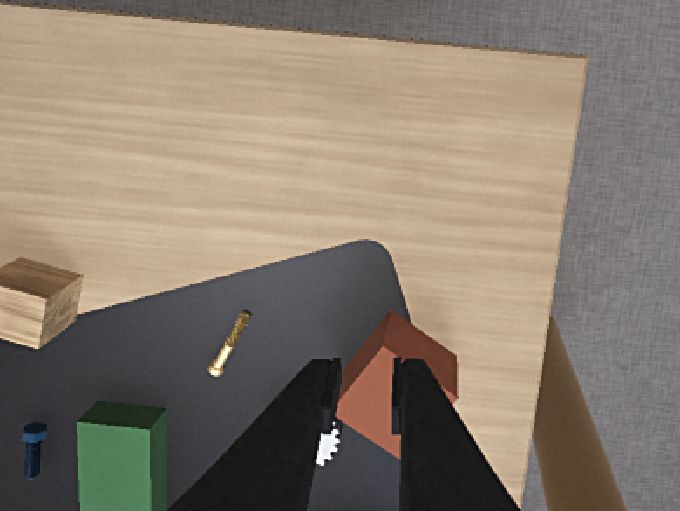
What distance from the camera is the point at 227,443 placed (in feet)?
1.396

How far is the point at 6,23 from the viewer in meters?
0.366

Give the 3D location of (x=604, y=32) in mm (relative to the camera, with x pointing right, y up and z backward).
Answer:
(446, 377, -1070)

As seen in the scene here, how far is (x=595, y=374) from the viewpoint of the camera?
1263mm

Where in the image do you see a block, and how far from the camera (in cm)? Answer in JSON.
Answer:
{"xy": [375, 377], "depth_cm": 34.4}

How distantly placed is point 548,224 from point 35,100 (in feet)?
0.930

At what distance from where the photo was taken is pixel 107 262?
0.400 m

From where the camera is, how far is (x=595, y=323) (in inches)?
48.49

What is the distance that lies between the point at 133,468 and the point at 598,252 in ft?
3.230

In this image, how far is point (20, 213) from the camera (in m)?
0.399

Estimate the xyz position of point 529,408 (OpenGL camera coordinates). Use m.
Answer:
(0.111, -0.089, -0.388)

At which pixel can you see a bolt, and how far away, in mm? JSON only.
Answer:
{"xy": [227, 347], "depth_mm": 396}

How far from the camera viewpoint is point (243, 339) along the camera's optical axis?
402mm

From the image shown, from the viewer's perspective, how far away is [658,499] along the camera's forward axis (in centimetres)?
132.6
